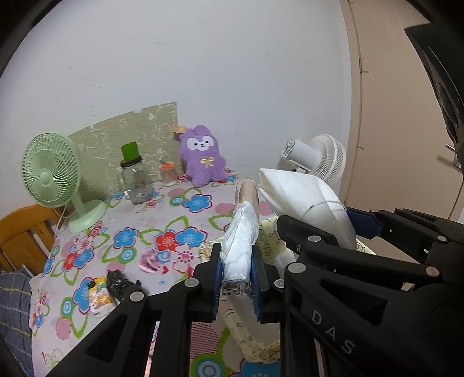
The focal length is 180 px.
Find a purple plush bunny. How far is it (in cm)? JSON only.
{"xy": [202, 157], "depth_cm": 55.2}
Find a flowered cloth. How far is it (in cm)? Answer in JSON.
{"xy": [152, 240], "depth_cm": 37.1}
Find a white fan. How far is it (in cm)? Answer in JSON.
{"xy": [322, 157], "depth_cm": 67.3}
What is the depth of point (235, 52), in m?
0.51
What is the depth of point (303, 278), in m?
0.05
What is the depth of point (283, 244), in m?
0.28
